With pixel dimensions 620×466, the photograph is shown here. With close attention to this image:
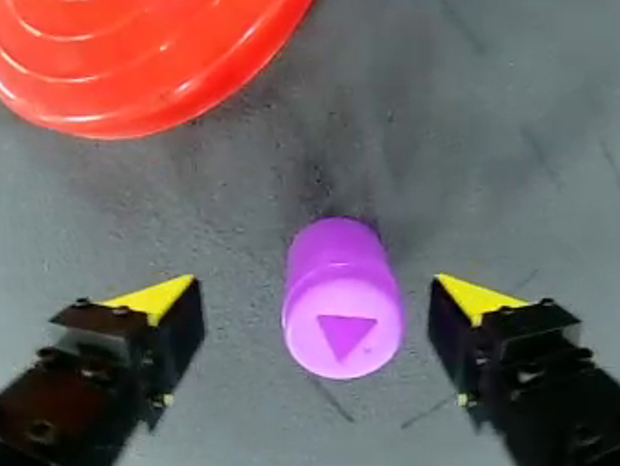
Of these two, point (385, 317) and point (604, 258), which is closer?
point (385, 317)

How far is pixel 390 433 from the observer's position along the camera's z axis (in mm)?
161

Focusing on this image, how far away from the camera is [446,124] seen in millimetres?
129

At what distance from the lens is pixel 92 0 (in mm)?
100

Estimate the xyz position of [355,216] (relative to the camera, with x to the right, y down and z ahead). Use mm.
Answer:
(16, -6, 138)

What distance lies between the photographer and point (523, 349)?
69 mm

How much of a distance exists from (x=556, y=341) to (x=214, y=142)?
0.121m

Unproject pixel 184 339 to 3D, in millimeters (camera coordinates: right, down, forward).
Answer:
(-33, 29, 97)

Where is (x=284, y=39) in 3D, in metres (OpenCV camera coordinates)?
(-0.009, -0.065, 0.121)

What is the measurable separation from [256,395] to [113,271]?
7.9cm

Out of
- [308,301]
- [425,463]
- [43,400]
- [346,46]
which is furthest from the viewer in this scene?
[425,463]

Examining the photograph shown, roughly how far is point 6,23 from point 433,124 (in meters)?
0.172

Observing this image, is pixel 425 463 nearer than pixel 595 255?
No

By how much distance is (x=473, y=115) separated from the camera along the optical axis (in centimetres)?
12.8

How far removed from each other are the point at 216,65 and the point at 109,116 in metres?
0.040

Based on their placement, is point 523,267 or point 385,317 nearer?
point 385,317

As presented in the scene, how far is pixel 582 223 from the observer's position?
13.6 cm

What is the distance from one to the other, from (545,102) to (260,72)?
110 millimetres

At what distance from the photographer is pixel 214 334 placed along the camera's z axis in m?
0.152

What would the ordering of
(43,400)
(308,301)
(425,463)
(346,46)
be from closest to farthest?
(43,400), (308,301), (346,46), (425,463)

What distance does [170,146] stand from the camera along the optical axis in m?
0.134

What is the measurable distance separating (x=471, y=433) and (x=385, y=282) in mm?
127

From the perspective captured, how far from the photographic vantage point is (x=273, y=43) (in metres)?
0.117
